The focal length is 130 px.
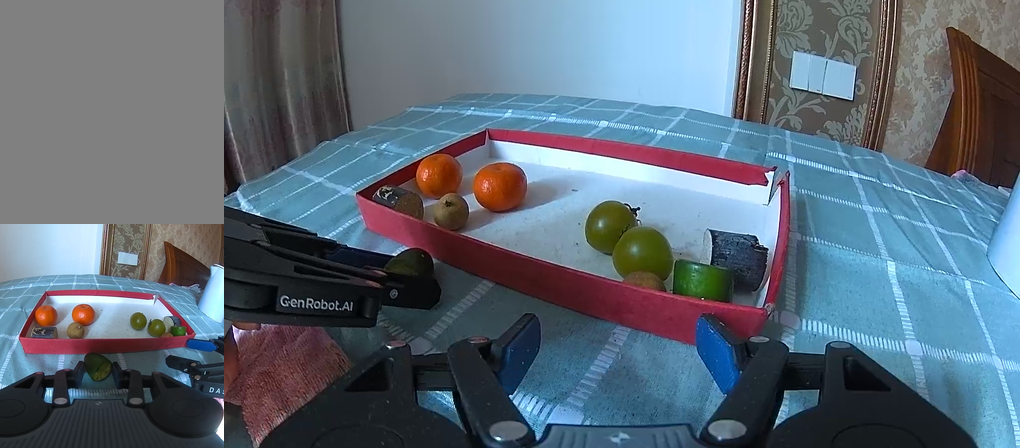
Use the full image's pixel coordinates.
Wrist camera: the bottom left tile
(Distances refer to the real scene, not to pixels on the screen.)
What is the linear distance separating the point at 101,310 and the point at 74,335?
0.421ft

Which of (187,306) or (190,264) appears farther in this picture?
(190,264)

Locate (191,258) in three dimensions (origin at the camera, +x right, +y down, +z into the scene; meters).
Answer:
(0.989, -0.905, 1.105)

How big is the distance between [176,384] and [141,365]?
109 mm

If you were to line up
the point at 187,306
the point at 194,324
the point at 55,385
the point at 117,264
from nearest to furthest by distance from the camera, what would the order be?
the point at 55,385, the point at 194,324, the point at 187,306, the point at 117,264

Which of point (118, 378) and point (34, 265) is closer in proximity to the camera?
point (118, 378)

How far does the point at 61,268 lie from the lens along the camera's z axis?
72.6 centimetres

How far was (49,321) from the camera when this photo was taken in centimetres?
20.8

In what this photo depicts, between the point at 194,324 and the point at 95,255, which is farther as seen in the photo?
the point at 95,255

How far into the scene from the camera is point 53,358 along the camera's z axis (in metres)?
0.17

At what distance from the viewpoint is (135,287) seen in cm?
50.4

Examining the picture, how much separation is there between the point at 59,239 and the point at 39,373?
0.87m

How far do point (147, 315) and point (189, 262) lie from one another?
4.497ft

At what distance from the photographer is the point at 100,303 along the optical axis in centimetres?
32.5

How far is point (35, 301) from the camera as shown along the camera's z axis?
0.30 metres

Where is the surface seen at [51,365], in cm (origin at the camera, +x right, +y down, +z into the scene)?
(-8.3, 4.2, 16.3)

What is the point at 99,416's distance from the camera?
0.05 metres

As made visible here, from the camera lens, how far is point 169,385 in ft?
0.28

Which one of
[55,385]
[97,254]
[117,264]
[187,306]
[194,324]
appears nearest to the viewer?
[55,385]

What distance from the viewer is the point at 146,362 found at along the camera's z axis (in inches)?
7.63

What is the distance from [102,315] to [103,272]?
0.64m

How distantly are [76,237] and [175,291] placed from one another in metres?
0.70

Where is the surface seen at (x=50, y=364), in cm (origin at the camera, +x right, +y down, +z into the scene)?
(-8.5, 4.1, 16.3)
